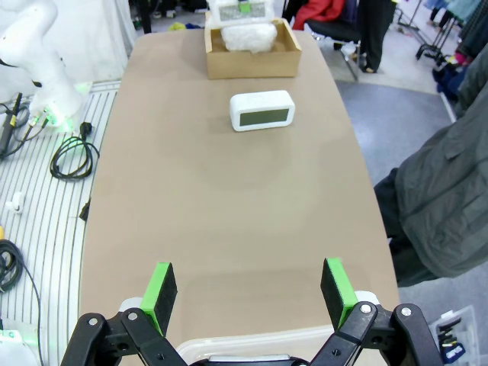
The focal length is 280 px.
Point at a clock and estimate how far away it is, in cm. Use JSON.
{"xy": [263, 110], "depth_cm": 56.6}
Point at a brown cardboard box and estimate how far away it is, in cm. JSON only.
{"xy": [280, 62], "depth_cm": 66.8}
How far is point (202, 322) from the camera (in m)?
0.42
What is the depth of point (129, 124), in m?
0.61
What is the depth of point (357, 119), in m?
1.91
